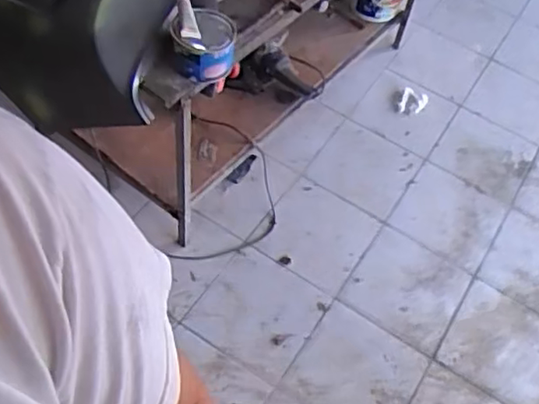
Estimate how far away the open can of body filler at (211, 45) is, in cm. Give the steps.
Edge pixels: (202, 8), (202, 83)
Physical size ≈ 15.6 cm
Size in pixels = 83 - 8 = 75 px
Focal length ≈ 620 px
Depth = focal length · physical size / size in pixels = 620 · 15.6 / 75 = 129.0 cm
